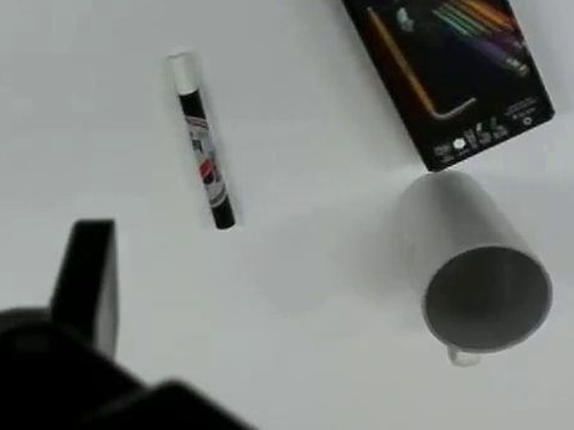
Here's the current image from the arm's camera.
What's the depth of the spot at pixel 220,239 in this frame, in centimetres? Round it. 73 cm
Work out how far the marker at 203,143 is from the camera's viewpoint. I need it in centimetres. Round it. 69 cm
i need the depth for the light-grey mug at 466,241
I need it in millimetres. 598 mm
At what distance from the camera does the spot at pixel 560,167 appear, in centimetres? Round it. 72 cm
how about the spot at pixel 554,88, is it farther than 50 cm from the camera yes
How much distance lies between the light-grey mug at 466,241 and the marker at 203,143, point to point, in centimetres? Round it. 21 cm
